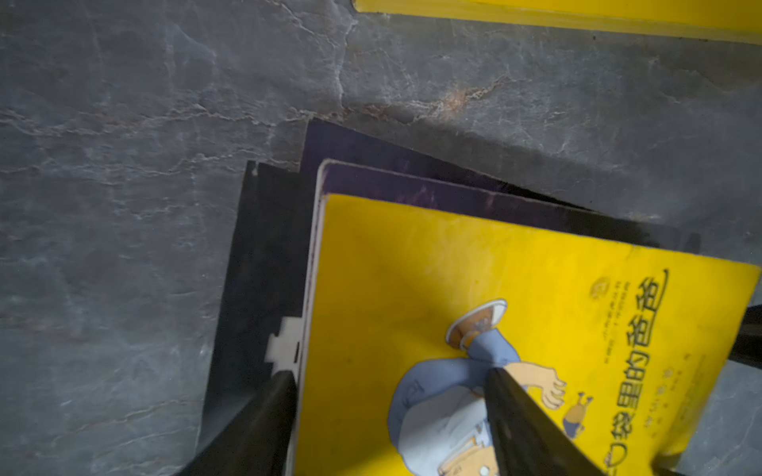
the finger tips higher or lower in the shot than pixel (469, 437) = higher
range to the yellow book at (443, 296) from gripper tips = 4.1 cm
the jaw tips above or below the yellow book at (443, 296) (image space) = below
